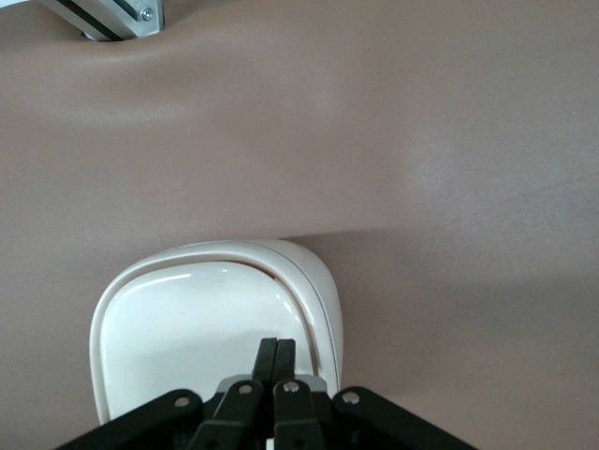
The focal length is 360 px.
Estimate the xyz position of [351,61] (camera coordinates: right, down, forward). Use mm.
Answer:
(40, -138, 302)

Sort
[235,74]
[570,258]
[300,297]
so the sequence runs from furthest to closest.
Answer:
[235,74]
[570,258]
[300,297]

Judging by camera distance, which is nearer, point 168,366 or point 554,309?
point 168,366

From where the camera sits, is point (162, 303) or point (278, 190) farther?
point (278, 190)

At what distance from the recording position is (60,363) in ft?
1.154

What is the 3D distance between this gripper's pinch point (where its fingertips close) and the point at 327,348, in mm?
25

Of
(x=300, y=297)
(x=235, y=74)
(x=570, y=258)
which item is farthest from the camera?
(x=235, y=74)

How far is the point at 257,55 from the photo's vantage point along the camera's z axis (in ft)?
1.033

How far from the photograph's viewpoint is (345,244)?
0.998ft

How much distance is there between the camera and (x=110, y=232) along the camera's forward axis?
341mm

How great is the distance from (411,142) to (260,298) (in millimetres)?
195

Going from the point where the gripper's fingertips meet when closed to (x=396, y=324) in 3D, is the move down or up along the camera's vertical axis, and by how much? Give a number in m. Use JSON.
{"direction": "down", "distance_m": 0.029}

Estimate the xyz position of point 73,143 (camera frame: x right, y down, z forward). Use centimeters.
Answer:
(-22.2, -7.9, 34.5)

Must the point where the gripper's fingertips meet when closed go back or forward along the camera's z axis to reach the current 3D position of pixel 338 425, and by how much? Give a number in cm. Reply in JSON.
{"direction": "back", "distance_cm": 5.6}

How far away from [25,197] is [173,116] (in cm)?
17.5

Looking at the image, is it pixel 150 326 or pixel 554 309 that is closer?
pixel 150 326

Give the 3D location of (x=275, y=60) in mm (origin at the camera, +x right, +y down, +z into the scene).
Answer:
(-24, -144, 312)

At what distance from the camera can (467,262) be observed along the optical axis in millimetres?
288

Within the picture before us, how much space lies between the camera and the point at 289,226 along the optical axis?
1.024 ft

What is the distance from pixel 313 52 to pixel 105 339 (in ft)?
0.869

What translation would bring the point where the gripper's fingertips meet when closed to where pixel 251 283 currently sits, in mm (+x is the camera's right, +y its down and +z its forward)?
(-15, -26, 15)

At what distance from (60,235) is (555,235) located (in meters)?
0.440

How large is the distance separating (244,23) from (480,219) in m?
0.261

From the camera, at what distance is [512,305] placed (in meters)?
0.283

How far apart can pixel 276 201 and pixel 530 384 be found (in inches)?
9.90

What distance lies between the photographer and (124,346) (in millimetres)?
180

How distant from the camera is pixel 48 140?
0.350 metres
